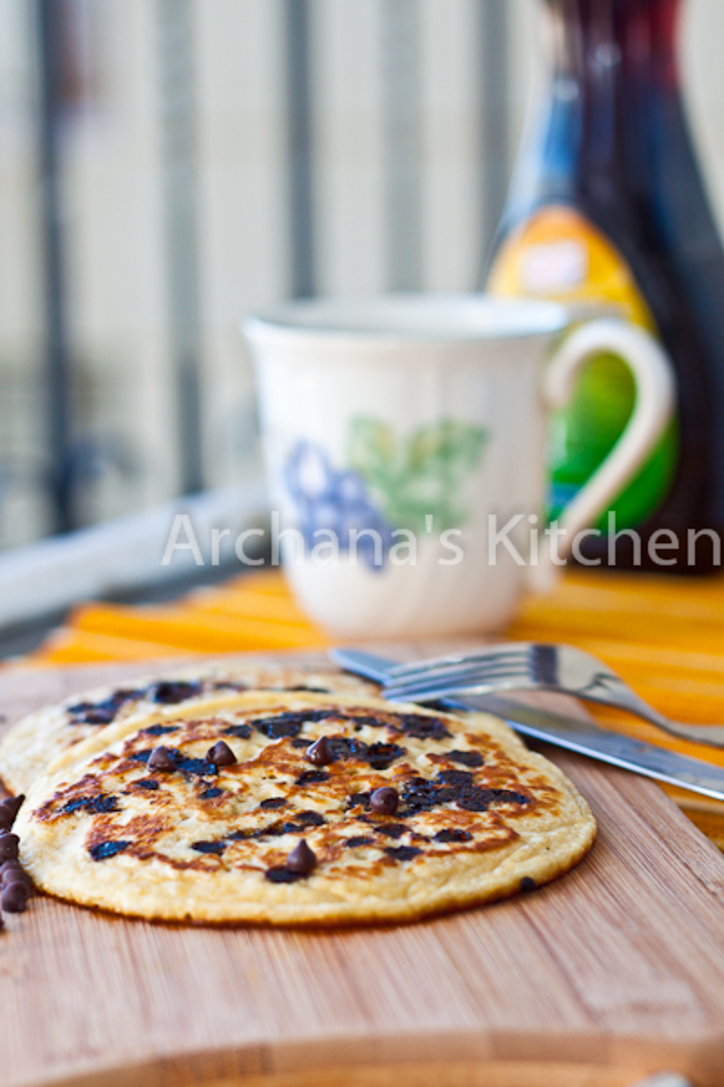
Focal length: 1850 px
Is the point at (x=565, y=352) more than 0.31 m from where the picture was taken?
yep
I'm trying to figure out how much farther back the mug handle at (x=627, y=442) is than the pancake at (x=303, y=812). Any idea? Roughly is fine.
Roughly 0.13 m farther from the camera.
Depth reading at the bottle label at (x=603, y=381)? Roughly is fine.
That's 0.56 m.
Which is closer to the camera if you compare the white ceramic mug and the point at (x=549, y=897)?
The point at (x=549, y=897).
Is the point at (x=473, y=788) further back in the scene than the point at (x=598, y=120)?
nope
